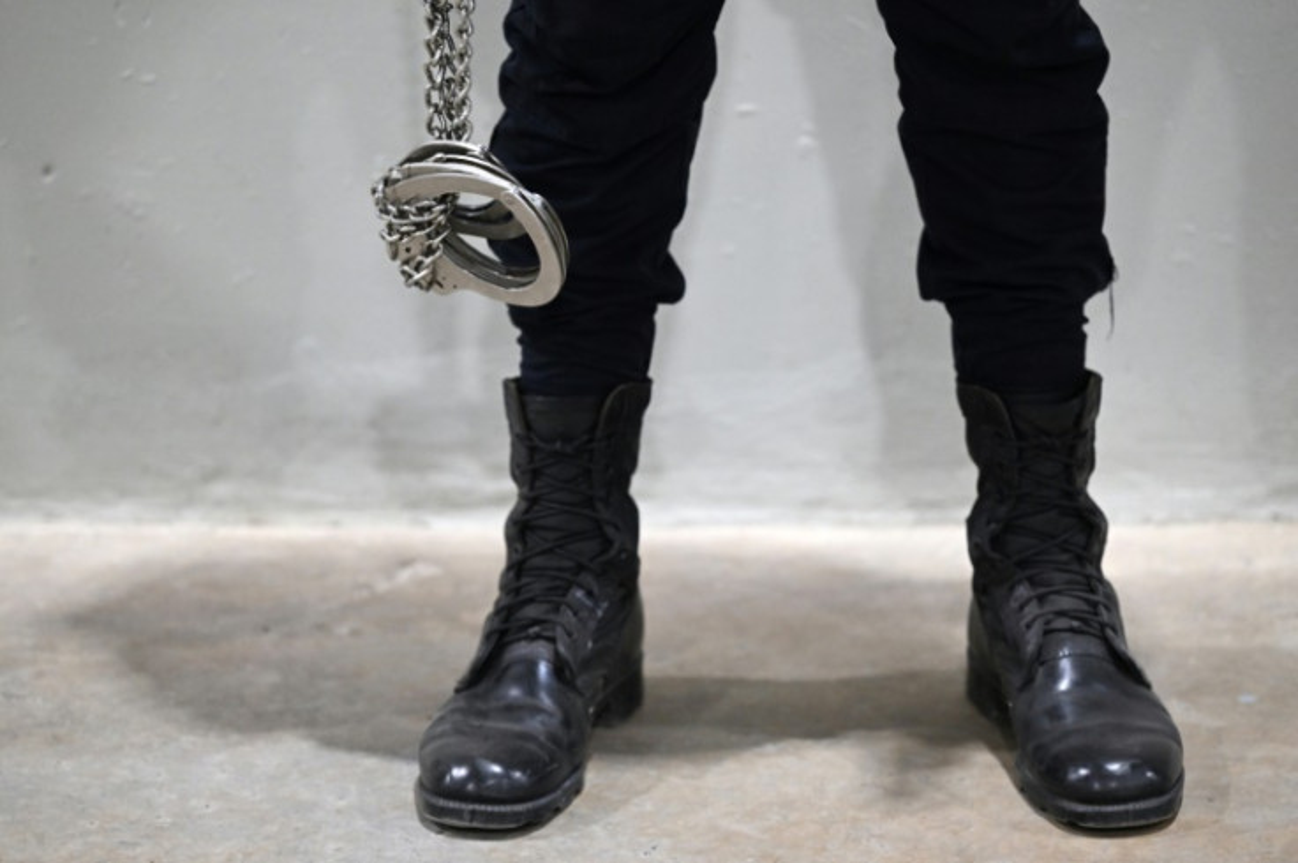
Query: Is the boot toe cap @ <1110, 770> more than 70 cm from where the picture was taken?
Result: Yes
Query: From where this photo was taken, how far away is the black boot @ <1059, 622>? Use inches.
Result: 65.3 in
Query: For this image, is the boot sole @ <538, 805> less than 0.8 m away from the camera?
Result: No
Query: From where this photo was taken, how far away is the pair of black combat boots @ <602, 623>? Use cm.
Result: 170.6 cm
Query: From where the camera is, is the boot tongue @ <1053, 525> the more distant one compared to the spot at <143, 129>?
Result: No
